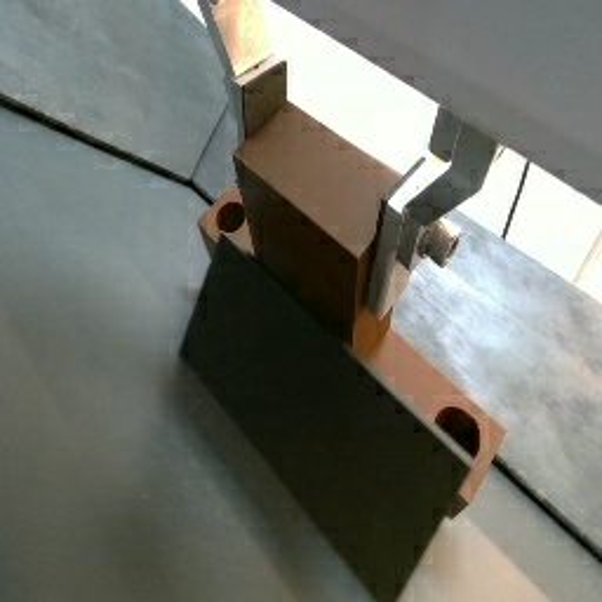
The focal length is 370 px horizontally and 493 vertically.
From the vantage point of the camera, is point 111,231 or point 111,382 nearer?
point 111,382

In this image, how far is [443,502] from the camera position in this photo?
0.116m

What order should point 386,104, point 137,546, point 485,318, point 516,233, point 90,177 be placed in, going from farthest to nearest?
point 386,104 → point 516,233 → point 485,318 → point 90,177 → point 137,546

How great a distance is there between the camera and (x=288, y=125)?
14.4 cm

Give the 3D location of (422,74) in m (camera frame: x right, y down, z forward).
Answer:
(0.023, -0.031, 0.067)

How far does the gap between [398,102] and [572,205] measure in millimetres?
329

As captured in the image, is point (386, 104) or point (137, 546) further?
point (386, 104)

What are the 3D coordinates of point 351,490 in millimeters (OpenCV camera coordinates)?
(21, 50, 131)

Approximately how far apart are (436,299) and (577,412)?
0.141 metres

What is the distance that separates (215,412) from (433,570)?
0.106 metres

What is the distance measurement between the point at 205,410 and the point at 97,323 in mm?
55

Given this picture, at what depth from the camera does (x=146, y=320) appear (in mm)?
181

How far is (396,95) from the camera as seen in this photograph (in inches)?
28.01

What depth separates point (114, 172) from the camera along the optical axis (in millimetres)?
350

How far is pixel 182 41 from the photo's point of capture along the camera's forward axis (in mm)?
500

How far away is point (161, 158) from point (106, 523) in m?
0.412

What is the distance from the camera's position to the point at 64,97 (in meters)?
0.350

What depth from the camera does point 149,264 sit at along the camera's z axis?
23.4cm

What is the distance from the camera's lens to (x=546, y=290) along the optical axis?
38.2cm

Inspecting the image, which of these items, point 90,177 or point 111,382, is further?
point 90,177

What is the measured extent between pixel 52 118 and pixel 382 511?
0.379m

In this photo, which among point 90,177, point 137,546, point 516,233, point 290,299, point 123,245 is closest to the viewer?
point 137,546

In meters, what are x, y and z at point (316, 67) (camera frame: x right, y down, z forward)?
(0.047, -0.372, 0.768)
